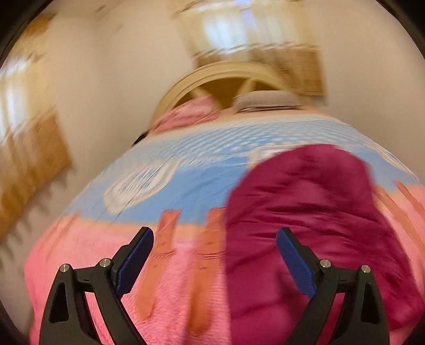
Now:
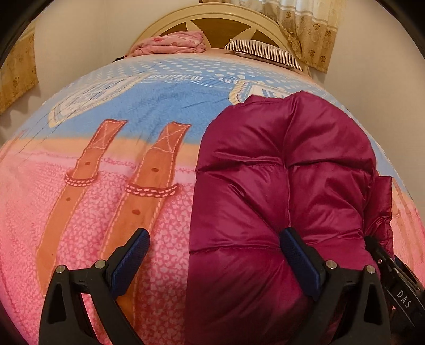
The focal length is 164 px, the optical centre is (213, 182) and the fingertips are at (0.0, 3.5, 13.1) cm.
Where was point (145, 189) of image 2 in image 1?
[208, 255]
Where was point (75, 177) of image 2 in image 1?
[157, 252]
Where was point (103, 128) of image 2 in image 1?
[165, 217]
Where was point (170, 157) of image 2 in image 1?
[218, 234]
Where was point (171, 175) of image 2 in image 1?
[221, 244]
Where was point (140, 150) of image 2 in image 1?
[197, 231]
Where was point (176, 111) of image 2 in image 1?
[214, 197]
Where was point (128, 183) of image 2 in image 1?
[196, 253]
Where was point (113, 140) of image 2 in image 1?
[177, 226]
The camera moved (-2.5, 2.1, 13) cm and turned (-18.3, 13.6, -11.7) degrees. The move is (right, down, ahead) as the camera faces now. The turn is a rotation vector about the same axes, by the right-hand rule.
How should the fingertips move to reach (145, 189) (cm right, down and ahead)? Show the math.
In image 1: (208, 255)
Lens distortion: too large to triangulate
Depth by eye ≈ 15.8 cm
Right of the camera ≈ -6.9 cm
Down from the camera ≈ 0.7 cm
Offset = (right, down, depth) − fingertips = (-6.9, 0.7, 15.8) − (0.0, 3.5, 13.1) = (-6.9, -2.8, 2.7) cm
If I closed now, would that point be between the fingertips? no
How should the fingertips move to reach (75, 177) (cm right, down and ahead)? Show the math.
In image 1: (157, 252)
Lens distortion: too large to triangulate
Depth by eye ≈ 14.9 cm
Right of the camera ≈ -17.0 cm
Down from the camera ≈ -0.6 cm
Offset = (right, down, depth) − fingertips = (-17.0, -0.6, 14.9) − (0.0, 3.5, 13.1) = (-17.0, -4.1, 1.8) cm
If I closed now, would that point be between the fingertips? no
